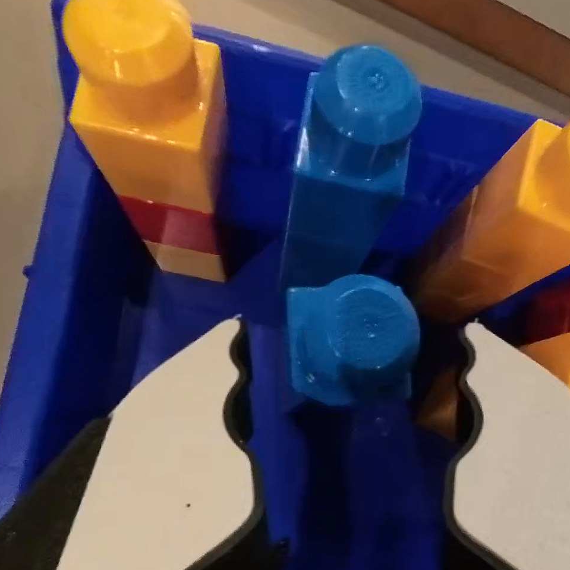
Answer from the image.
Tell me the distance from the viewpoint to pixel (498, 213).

14.8 centimeters.

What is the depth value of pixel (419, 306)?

23.4 centimeters.

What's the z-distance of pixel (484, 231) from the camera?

15.6 centimeters.

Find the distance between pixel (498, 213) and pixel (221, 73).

9.1 centimeters.

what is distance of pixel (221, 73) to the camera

15.2 centimeters.

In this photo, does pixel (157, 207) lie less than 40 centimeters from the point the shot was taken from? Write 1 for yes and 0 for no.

1

